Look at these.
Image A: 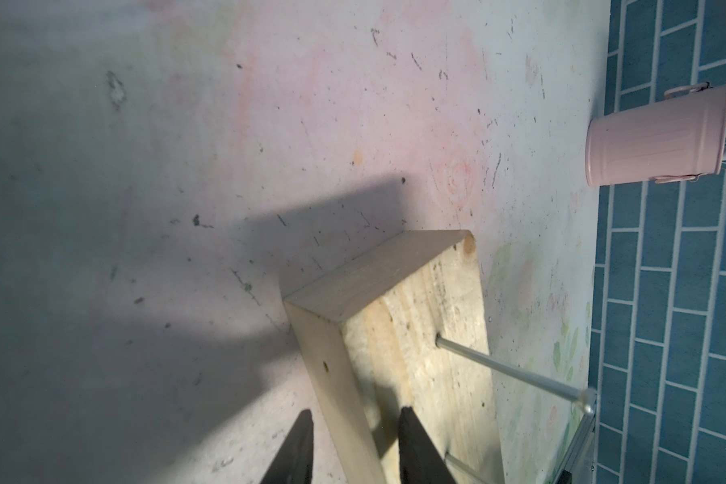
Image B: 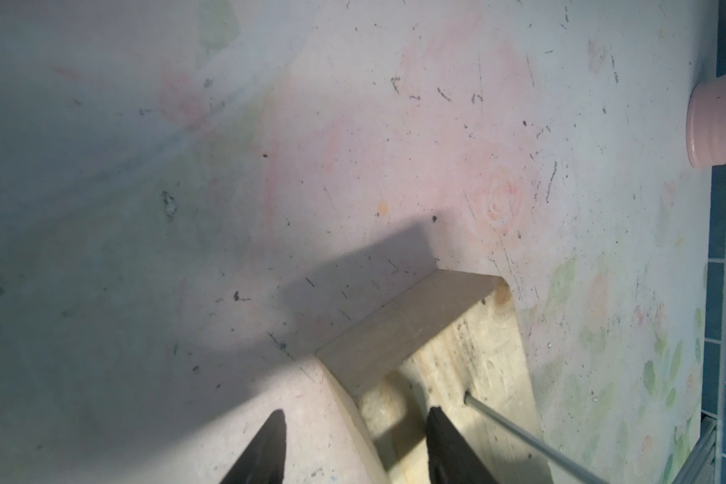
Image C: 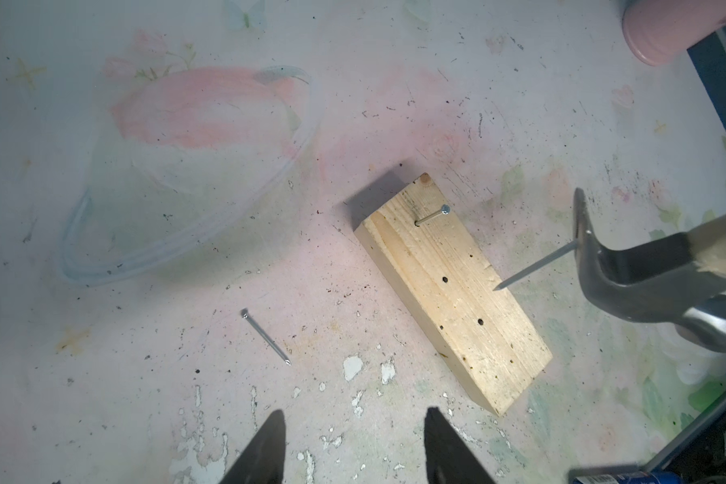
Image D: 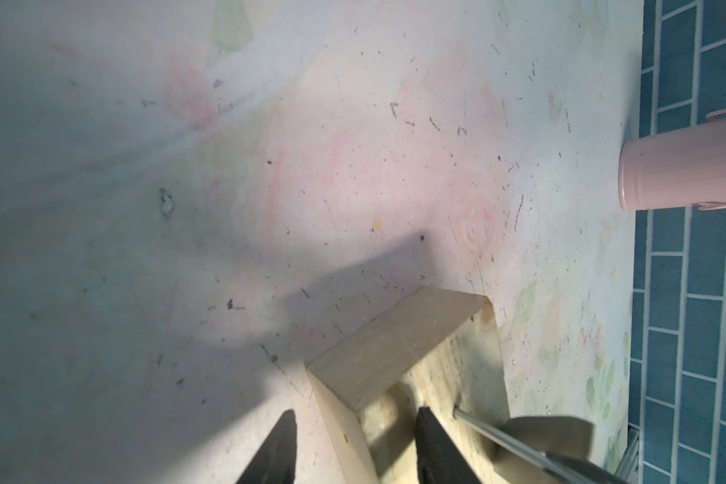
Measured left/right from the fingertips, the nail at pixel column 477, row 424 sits 4.6 cm right.
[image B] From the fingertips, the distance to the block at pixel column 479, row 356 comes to 5.1 cm.
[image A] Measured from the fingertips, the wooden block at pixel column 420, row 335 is 3.4 cm away.
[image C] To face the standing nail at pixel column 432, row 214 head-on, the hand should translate 6.9 cm right and 1.3 cm up.
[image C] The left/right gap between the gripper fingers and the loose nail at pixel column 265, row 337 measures 7.9 cm left.
